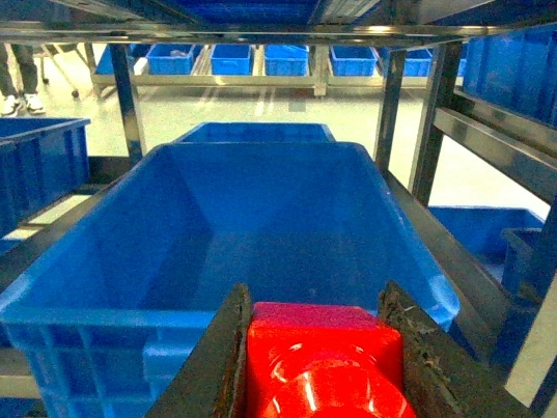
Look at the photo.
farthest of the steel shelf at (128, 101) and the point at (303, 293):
The steel shelf at (128, 101)
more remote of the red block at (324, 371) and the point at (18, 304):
The point at (18, 304)
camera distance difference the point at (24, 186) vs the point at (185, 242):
169 mm
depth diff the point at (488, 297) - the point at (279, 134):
-568 mm
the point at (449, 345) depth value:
74 mm
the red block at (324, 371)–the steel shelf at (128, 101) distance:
1090 mm
